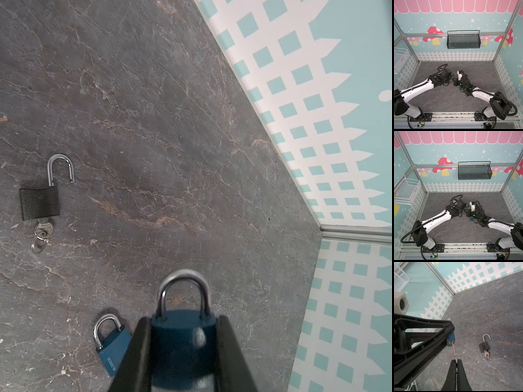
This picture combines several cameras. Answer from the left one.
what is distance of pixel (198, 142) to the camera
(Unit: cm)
39 centimeters

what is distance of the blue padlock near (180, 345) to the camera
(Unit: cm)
8 centimeters

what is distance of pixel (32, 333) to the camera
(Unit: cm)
22 centimeters

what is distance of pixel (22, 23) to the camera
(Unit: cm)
22 centimeters

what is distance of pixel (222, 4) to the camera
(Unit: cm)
42 centimeters

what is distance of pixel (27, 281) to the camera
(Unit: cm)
22 centimeters

